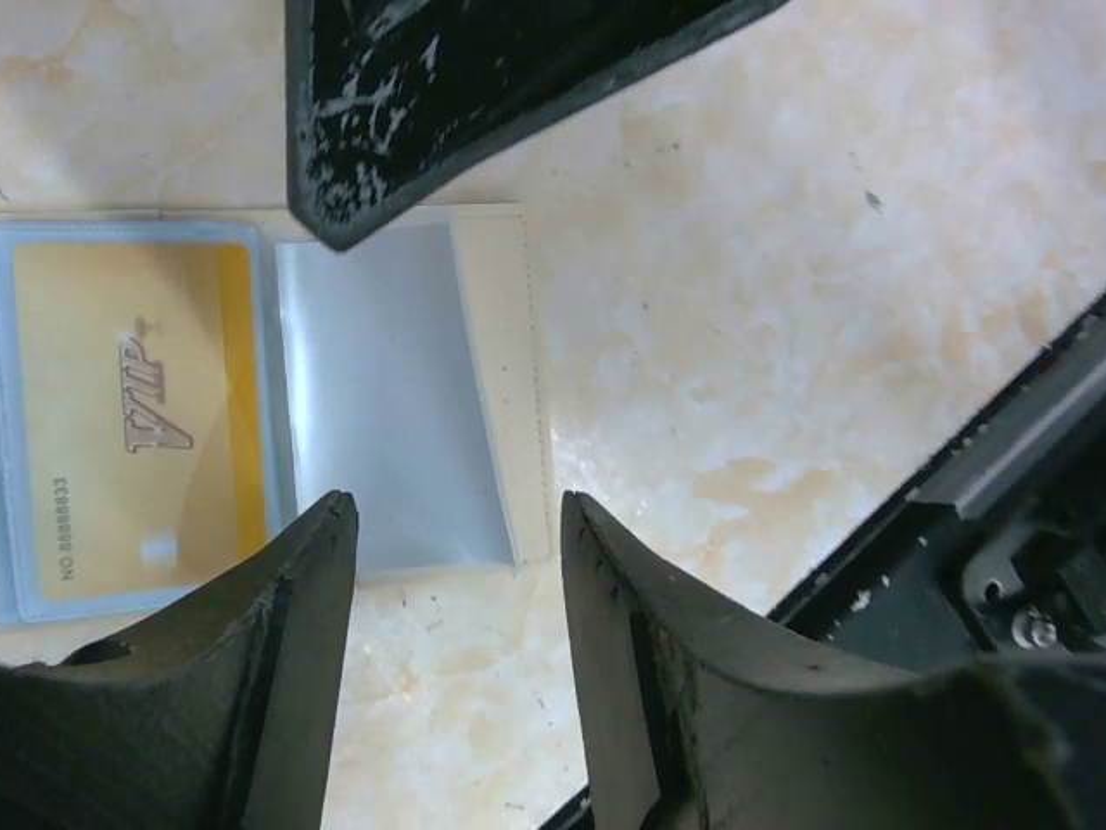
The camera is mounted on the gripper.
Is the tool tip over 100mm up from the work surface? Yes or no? no
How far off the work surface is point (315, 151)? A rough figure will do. 95mm
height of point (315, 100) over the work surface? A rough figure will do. 101mm
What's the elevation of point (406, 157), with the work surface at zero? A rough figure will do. 98mm
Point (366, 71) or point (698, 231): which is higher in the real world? point (366, 71)
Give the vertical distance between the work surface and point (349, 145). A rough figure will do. 97mm
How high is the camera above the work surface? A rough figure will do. 208mm
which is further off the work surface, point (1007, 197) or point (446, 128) point (446, 128)
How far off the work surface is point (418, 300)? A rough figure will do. 15mm
